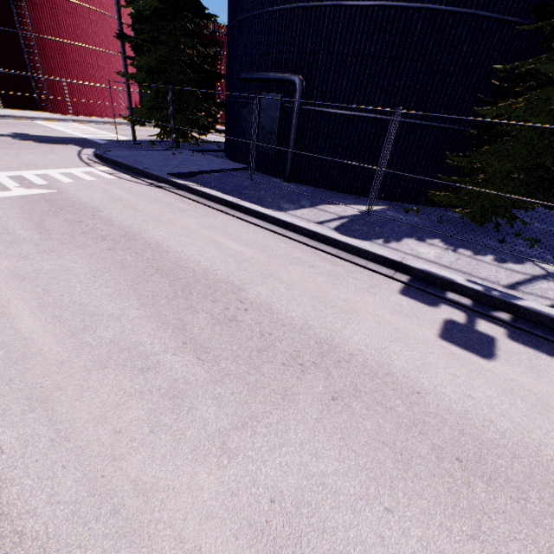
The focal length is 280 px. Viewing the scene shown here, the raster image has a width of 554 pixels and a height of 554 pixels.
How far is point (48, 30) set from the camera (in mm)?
24812

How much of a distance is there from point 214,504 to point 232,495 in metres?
0.15

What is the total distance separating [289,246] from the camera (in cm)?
671

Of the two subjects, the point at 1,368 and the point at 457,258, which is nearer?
the point at 1,368

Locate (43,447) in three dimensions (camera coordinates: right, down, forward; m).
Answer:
(-2.01, 1.47, 2.39)

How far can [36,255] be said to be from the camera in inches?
197

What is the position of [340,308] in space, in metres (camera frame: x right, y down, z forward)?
(1.08, 0.54, 4.71)

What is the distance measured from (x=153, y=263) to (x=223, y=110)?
1550 centimetres

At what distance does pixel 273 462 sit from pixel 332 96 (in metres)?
12.0

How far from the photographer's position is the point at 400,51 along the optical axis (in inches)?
370

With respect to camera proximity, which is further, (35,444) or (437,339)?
(437,339)

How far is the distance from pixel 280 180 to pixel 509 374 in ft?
36.3

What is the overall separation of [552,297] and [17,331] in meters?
9.87

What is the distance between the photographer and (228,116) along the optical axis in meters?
15.4

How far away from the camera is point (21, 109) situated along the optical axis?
86.8ft

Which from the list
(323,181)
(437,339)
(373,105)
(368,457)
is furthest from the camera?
(323,181)

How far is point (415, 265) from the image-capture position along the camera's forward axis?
591 centimetres

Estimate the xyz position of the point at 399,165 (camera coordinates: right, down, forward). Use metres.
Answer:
(4.88, -4.43, 11.04)

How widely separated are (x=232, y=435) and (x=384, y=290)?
395cm

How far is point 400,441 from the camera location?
2.81 metres

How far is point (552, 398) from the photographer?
3547mm

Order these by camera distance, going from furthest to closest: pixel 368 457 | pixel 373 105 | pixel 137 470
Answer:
1. pixel 373 105
2. pixel 368 457
3. pixel 137 470
